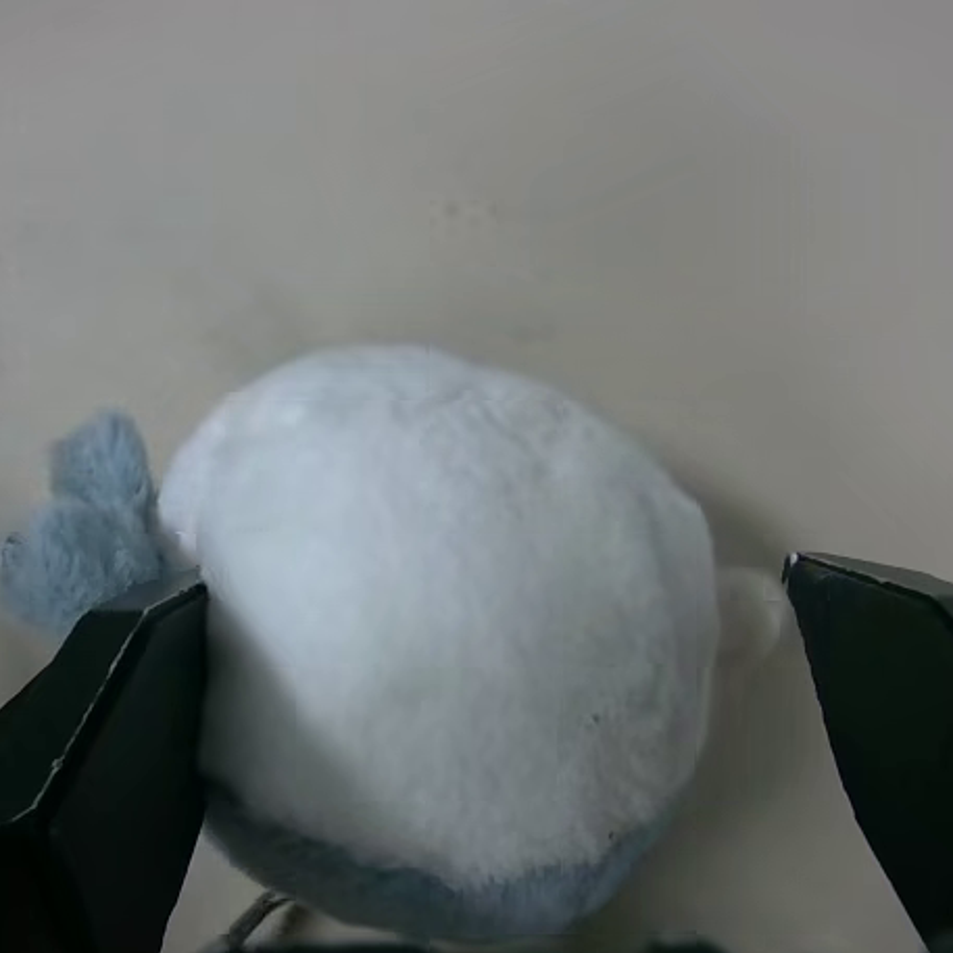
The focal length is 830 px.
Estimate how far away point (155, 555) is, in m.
0.10
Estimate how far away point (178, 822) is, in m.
0.08
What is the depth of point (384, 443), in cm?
8.7
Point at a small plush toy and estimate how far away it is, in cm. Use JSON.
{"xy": [430, 649], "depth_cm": 7.9}
